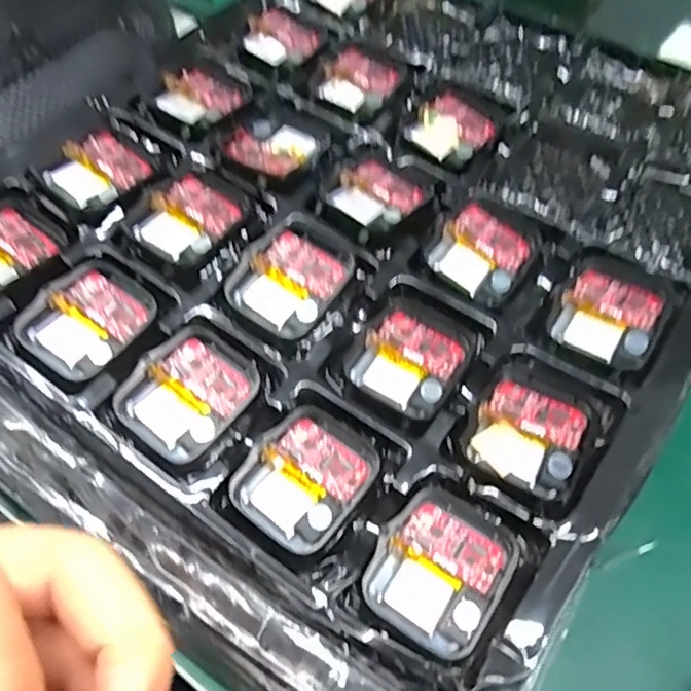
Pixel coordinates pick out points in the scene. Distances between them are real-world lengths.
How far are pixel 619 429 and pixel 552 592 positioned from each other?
5.8cm

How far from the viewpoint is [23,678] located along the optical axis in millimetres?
108

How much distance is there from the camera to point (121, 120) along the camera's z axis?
28.3cm

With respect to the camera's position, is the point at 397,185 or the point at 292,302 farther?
the point at 397,185

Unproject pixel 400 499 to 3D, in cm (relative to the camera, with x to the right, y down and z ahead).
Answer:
(1.7, 4.8, 19.6)

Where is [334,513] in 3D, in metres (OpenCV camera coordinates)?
(-0.003, 0.053, 0.196)

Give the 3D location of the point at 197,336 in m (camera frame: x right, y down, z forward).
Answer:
(-0.052, -0.003, 0.224)

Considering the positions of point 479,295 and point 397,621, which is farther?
point 479,295

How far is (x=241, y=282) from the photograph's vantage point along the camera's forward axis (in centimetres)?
23.9

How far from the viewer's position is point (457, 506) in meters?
0.196

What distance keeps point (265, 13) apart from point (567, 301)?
0.209m

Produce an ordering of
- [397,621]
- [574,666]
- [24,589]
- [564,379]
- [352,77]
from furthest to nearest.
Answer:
[352,77]
[574,666]
[564,379]
[397,621]
[24,589]

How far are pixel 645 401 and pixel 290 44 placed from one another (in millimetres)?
235

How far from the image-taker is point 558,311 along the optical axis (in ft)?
0.773

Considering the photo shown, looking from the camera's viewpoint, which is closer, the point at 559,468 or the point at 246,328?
the point at 559,468

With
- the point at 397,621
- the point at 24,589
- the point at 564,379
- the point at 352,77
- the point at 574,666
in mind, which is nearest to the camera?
the point at 24,589

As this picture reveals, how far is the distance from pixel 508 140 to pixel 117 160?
6.67 inches

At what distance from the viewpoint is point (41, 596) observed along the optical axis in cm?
14.0

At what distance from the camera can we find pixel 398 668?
0.178 m

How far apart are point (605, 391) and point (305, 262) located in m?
0.116

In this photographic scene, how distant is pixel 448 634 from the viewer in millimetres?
179

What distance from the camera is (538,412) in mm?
208

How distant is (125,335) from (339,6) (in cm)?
21.8
